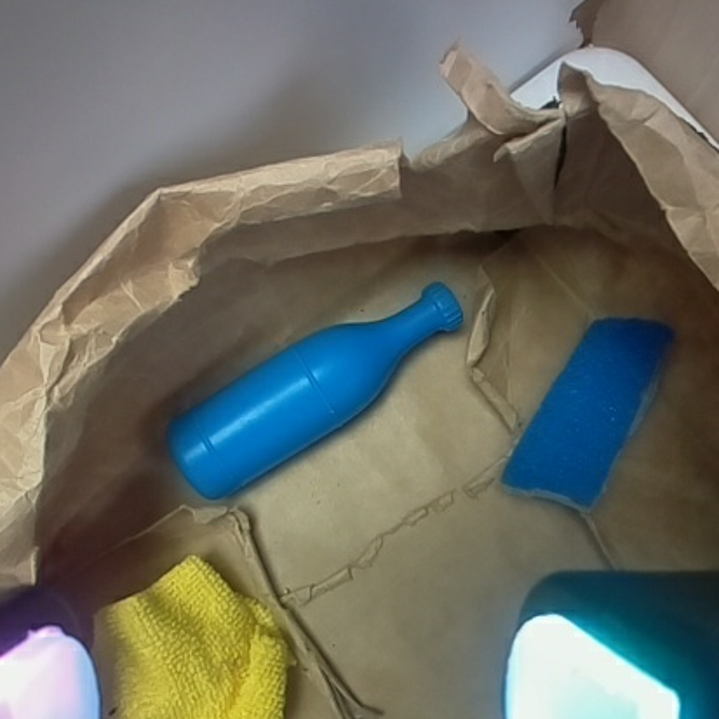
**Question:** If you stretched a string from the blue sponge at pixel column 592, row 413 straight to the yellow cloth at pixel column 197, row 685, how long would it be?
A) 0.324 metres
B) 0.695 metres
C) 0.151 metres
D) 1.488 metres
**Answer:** C

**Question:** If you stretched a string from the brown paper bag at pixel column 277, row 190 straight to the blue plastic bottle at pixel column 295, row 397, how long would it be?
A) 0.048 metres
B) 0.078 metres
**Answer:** B

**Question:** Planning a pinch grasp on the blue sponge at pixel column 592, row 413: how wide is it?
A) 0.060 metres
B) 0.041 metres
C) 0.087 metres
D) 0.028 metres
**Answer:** D

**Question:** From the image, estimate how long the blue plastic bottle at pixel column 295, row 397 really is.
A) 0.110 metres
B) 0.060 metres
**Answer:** A

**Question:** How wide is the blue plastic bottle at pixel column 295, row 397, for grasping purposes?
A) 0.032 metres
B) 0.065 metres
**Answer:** A

